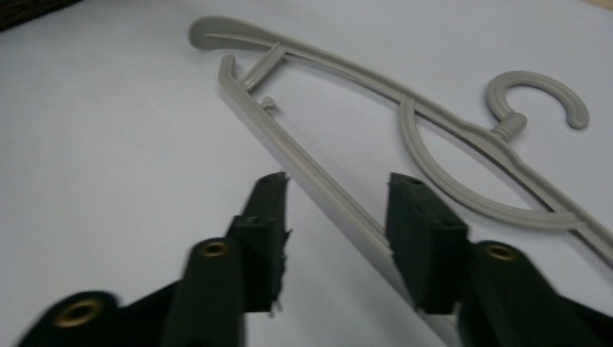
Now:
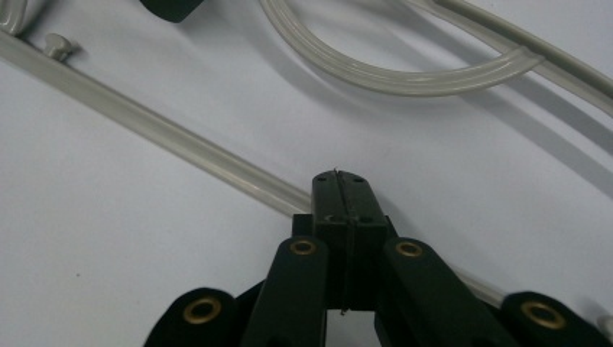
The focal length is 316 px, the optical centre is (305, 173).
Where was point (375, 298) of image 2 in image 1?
on the gripper
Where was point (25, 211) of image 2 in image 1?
out of view
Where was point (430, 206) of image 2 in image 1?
out of view
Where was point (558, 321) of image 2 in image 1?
on the gripper
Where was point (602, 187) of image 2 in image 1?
out of view
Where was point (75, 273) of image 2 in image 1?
out of view
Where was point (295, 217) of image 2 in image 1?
on the gripper
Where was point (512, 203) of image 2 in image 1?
out of view
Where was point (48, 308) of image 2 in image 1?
out of view
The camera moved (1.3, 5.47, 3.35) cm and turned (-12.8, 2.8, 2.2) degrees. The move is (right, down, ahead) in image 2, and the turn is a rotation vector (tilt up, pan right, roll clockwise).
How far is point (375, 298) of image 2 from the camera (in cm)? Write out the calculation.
In image 1: it moves with the camera, so can't triangulate
Depth ≈ 7.3 cm
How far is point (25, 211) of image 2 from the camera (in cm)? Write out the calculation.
In image 1: out of view, so can't triangulate
Depth ≈ 11.7 cm
